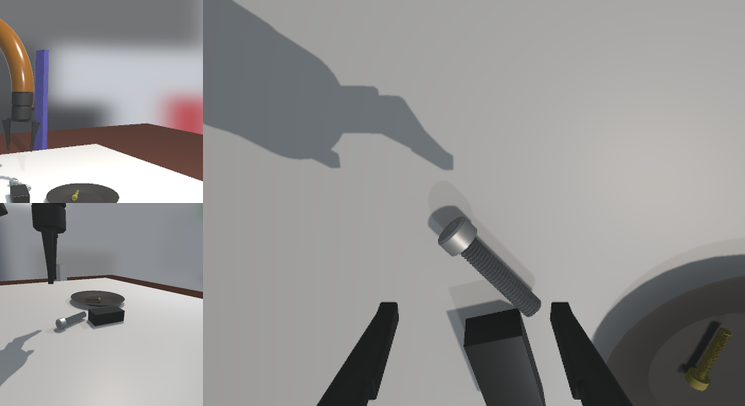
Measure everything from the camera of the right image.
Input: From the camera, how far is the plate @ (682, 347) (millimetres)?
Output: 278
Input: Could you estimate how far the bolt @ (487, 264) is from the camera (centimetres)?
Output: 23.8
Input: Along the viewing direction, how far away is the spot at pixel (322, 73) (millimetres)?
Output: 214
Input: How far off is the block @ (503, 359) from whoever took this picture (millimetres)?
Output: 255
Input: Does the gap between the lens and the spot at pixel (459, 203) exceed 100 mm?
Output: Yes.
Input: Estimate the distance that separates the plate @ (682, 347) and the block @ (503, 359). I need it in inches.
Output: 5.6
